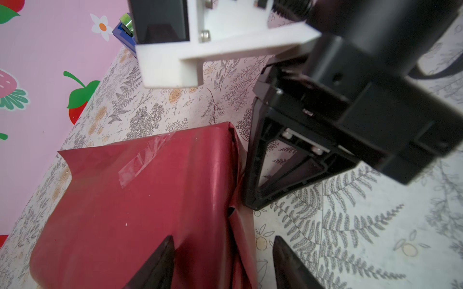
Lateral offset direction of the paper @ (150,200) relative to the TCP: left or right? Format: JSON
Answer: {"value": "left"}
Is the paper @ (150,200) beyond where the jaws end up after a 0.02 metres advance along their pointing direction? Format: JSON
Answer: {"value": true}
